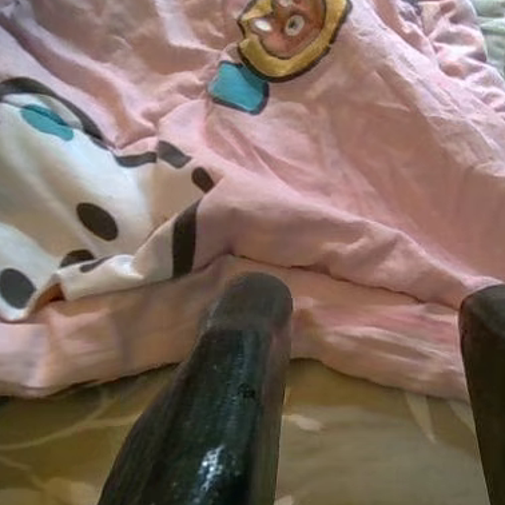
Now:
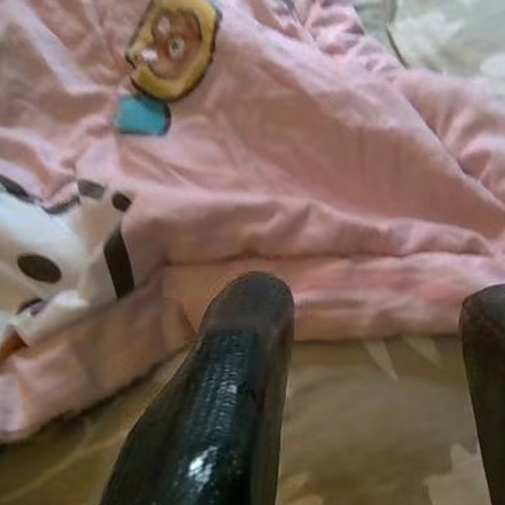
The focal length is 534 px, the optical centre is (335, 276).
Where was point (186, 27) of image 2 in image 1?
[310, 8]
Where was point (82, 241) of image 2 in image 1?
[146, 203]
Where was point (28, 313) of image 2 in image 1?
[78, 267]
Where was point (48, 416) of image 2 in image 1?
[71, 381]
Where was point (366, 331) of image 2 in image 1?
[422, 387]
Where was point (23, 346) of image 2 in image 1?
[62, 300]
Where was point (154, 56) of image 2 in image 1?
[267, 29]
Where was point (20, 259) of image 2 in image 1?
[80, 206]
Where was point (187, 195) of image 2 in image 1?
[273, 192]
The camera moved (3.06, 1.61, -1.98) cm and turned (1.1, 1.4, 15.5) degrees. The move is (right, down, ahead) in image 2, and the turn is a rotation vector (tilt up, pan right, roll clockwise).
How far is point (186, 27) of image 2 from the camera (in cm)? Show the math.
In image 1: (310, 8)
Lens distortion: small
With the camera's turn undone = (310, 8) rotated by (-1.1, -1.4, -15.5) degrees = (228, 38)
Parallax in x = 228 - 186 = 42 px
Pixels from centre = 228 - 335 = -107 px
Depth = (focal length * move right - pixels from centre * move ahead) / parallax = (534 * 3.06 - (-107) * (-1.98)) / 42 = (1634.04 - 211.86) / 42 = 1422.18 / 42 = 33.9 cm
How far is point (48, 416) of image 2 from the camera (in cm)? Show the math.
In image 1: (71, 381)
Lens distortion: small
With the camera's turn undone = (71, 381) rotated by (-1.1, -1.4, -15.5) degrees = (93, 463)
Parallax in y = 463 - 416 = 47 px
Pixels from centre = 463 - 276 = 187 px
Depth = (focal length * move down - pixels from centre * move ahead) / parallax = (534 * 1.61 - 187 * (-1.98)) / 47 = (859.74 - (-370.26)) / 47 = 1230 / 47 = 26.2 cm
